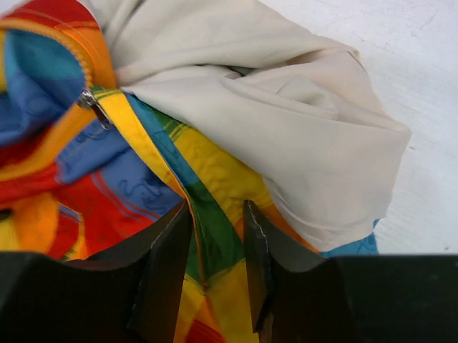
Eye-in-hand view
* **pixel of the metal zip slider:** (x=91, y=102)
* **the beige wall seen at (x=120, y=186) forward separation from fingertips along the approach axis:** can't see any beige wall
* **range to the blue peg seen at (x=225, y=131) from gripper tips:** blue peg not found
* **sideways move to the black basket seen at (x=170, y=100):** not in frame
